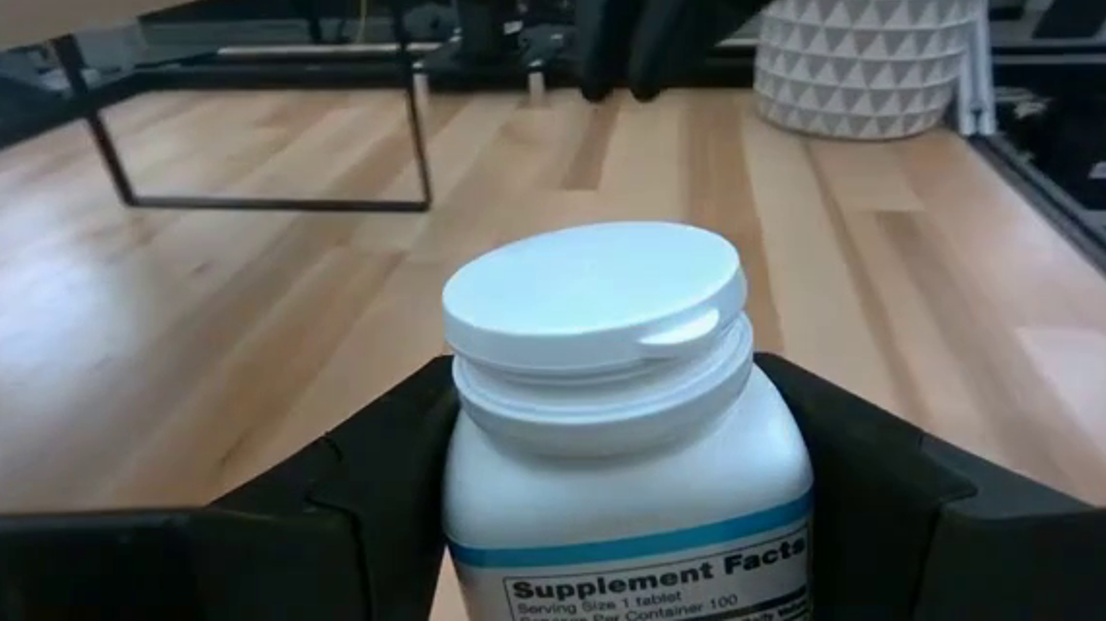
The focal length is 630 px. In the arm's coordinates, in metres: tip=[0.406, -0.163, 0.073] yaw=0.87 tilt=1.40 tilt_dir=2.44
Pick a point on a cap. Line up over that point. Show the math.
Cap: pixel (594, 301)
Where the gripper would land: (599, 388)
Gap right in the image ≈ -0.004 m
Gap up in the image ≈ -0.024 m, after correcting for the viewing angle (in raw pixels, the point is above the landing spot)
Image right, in the arm's axes = (cos(yaw), sin(yaw)) = (cos(0.87), sin(0.87)) = (0.645, 0.764)
Image up, in the arm's axes = (-sin(yaw), cos(yaw)) = (-0.764, 0.645)
Move = gap right * image right + gap up * image up = -0.004 * (0.645, 0.764) + (-0.024) * (-0.764, 0.645) = (0.016, -0.019) m
Goal = tip + move = (0.406, -0.163) + (0.016, -0.019) = (0.422, -0.182) m
Length of the move = sqrt(0.016^2 + (-0.019)^2) = 0.025 m
Lined up already (within 0.02 m)? 0.025 >= 0.02, so no
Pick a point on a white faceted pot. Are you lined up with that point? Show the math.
White faceted pot: pixel (876, 39)
Where the gripper would land: (599, 388)
Gap right in the image ≈ 0.198 m
Gap up in the image ≈ 0.327 m
Image right, in the arm's axes = (cos(yaw), sin(yaw)) = (cos(0.87), sin(0.87)) = (0.645, 0.764)
Image up, in the arm's axes = (-sin(yaw), cos(yaw)) = (-0.764, 0.645)
Move = gap right * image right + gap up * image up = 0.198 * (0.645, 0.764) + 0.327 * (-0.764, 0.645) = (-0.122, 0.362) m
Goal = tip + move = (0.406, -0.163) + (-0.122, 0.362) = (0.284, 0.199) m
Length of the move = sqrt((-0.122)^2 + 0.362^2) = 0.382 m
Lined up (within 0.02 m)? 0.382 >= 0.02, so no
